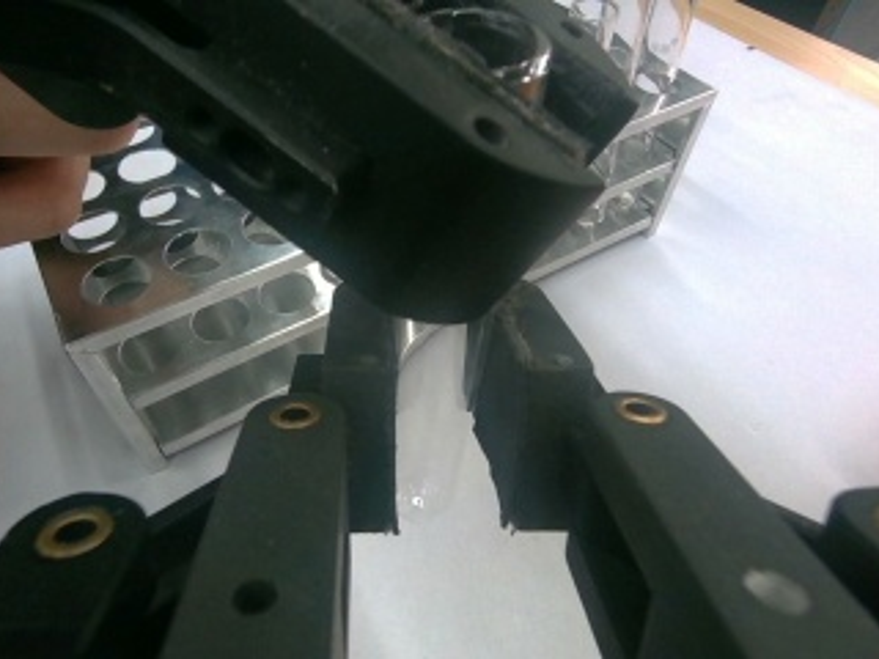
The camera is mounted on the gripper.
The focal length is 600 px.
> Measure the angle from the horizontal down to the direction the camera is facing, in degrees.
50
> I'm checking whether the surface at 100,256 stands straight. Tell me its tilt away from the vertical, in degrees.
87
